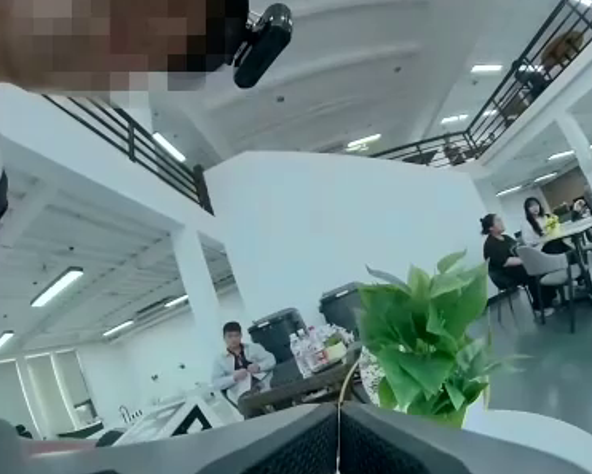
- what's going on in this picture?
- it's a fisheye view of a bright white indoor space with an upper balcony, a few people sitting around, and a leafy green plant near the camera.
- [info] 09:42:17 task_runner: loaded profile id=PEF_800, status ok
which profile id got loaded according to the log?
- the log says the profile id is PEF_800.
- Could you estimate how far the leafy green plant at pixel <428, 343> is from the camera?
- roughly 23 centimeters
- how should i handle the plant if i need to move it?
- lift it gently from its base and keep it upright so the leaves don't get crushed.
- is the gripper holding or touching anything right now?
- nothing that i can see
